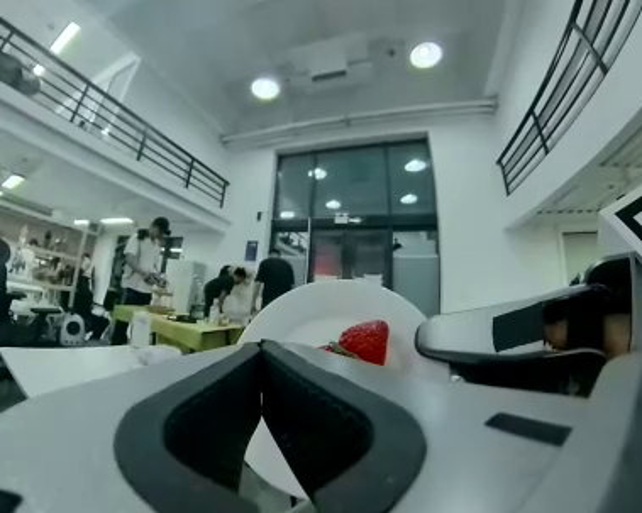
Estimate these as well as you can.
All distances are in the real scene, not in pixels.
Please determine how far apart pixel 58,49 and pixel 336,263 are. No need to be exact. about 8.3 m
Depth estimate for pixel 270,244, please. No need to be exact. about 6.0 m
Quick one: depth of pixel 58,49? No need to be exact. about 2.6 m
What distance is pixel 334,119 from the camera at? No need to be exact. about 5.3 m
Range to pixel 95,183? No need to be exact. about 3.1 m
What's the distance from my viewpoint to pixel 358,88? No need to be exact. about 5.4 m
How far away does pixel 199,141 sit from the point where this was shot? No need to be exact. about 5.2 m
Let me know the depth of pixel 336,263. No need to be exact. about 5.7 m
